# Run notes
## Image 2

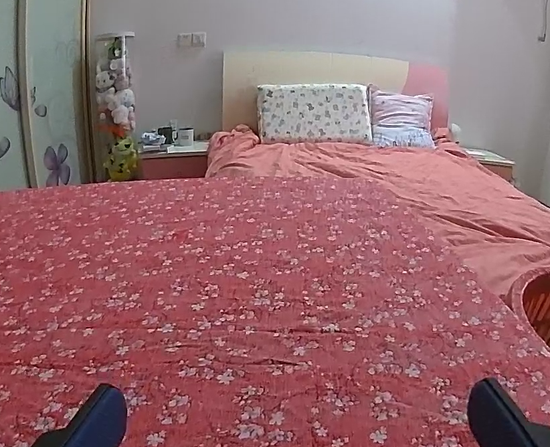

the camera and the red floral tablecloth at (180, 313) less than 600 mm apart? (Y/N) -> Y
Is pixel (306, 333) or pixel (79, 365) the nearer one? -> pixel (79, 365)
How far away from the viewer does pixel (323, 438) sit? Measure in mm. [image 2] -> ~219 mm
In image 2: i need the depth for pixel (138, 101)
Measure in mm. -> ~2550 mm
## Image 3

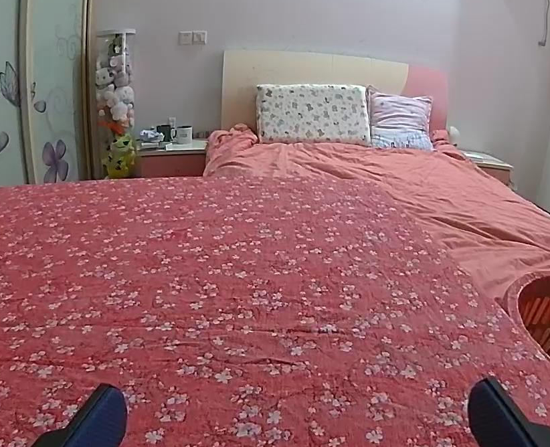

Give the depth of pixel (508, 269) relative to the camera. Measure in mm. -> ~970 mm
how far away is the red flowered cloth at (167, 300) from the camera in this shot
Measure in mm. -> ~358 mm
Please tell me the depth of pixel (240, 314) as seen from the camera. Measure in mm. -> ~343 mm
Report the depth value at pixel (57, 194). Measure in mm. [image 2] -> ~661 mm
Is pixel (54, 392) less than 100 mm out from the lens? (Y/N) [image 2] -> N
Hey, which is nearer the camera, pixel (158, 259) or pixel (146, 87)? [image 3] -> pixel (158, 259)
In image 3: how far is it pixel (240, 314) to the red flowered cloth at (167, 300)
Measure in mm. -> ~70 mm
